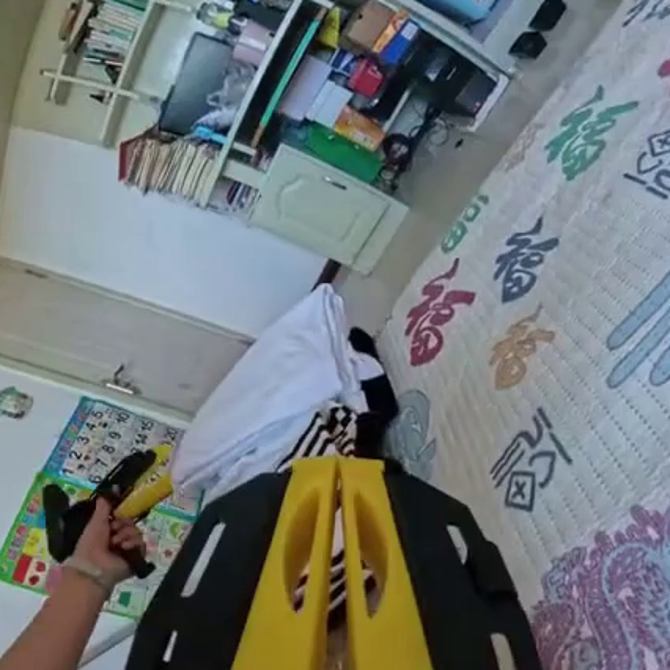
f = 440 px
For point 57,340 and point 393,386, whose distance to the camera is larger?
Point 57,340

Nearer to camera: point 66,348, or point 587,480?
Point 587,480

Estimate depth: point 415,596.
About 7 cm

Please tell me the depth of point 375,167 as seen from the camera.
About 215 cm

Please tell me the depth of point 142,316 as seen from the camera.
About 265 cm

